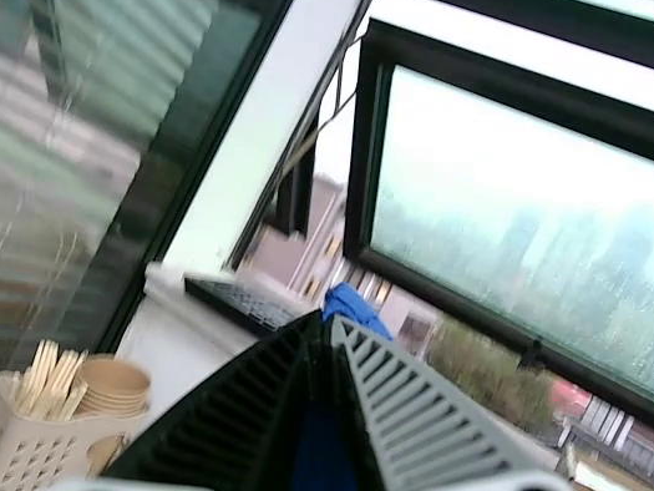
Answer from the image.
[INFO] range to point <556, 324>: 86 cm
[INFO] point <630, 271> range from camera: 76 cm
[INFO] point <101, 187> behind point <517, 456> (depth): 65 cm
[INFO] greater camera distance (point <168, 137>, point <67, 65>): Point <168, 137>
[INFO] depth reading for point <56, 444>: 54 cm
